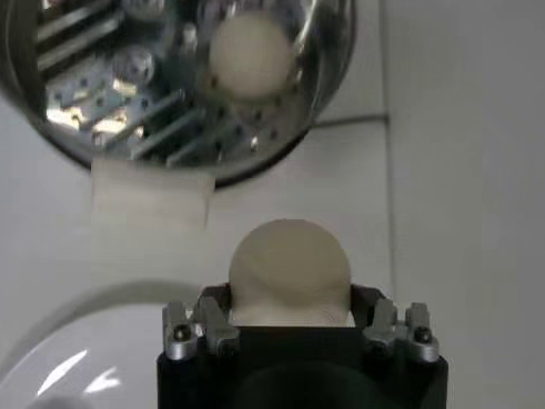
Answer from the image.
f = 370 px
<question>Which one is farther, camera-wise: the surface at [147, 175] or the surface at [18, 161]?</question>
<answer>The surface at [18, 161]</answer>
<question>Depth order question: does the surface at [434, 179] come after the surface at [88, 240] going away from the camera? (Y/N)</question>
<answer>Y</answer>
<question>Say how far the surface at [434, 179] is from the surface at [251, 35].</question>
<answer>Roughly 14.4 inches</answer>
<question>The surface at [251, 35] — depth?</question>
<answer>Roughly 12.5 inches</answer>
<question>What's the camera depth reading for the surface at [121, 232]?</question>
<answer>Roughly 17.2 inches</answer>
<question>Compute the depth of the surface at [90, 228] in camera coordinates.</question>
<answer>Roughly 16.9 inches</answer>
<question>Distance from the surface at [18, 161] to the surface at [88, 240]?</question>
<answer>Roughly 4.9 inches</answer>
